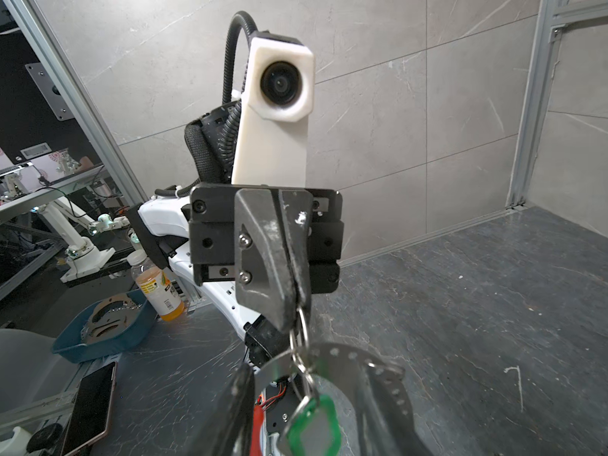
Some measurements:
The straight-line distance between the gripper tips and the green-tagged key near (313, 428) is 1.1 in.
